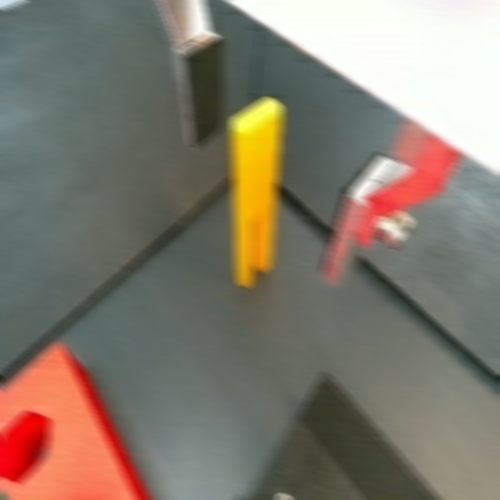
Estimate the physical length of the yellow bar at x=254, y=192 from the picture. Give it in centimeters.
I make the yellow bar at x=254, y=192 about 15.1 cm.

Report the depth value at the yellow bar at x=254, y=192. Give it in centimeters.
24.9 cm, roughly.

